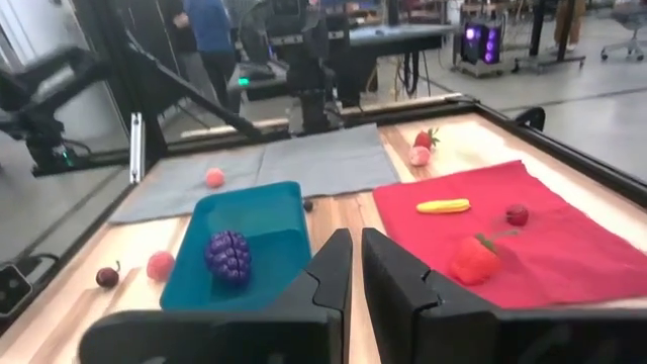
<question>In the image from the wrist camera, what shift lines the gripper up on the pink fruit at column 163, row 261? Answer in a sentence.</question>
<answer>The end effector points straight at the pink fruit at column 163, row 261 after shifting 7.6 inches left and 6.1 inches down.</answer>
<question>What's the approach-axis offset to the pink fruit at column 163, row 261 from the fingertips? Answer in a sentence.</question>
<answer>In the gripper's forward direction, the gap from the tips to the pink fruit at column 163, row 261 measures 8.7 inches.</answer>
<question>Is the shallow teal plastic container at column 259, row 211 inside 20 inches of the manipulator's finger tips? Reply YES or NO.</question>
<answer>YES</answer>
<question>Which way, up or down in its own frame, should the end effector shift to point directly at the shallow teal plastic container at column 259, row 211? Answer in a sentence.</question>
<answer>To aim directly at the shallow teal plastic container at column 259, row 211, the end effector must shift, in its own frame, down.</answer>
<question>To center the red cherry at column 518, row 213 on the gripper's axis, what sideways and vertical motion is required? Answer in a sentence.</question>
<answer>The in-plane displacement from the gripper axis to the red cherry at column 518, row 213 amounts to 8.2 inches right and 4.2 inches down.</answer>
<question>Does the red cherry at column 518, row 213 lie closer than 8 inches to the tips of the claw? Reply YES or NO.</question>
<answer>NO</answer>
